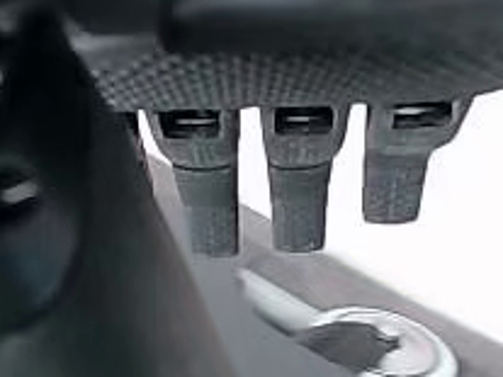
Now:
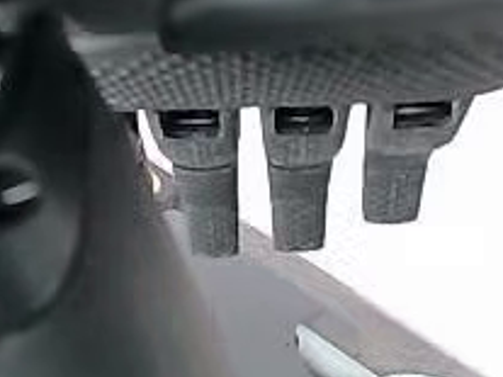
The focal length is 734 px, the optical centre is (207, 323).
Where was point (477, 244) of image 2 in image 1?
hidden
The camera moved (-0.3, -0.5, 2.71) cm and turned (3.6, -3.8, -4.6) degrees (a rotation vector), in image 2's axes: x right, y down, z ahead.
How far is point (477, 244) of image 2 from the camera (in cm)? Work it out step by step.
Match in image 1: hidden, so can't triangulate
Depth by eye ≈ 61.5 cm
